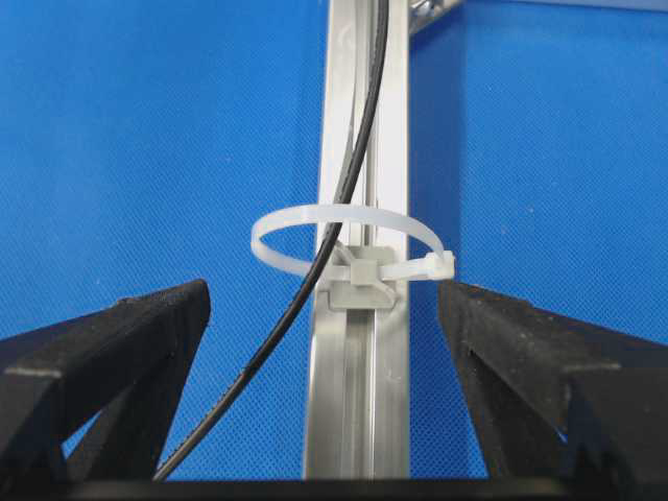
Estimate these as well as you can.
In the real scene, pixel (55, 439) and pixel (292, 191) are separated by 168 millimeters, point to point.
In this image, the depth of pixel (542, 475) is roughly 116 millimeters.
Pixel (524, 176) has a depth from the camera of 250 millimeters.
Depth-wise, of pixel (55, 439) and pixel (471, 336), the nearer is pixel (55, 439).
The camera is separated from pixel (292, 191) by 245 millimeters.
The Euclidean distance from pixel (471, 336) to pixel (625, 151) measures 161 millimeters.
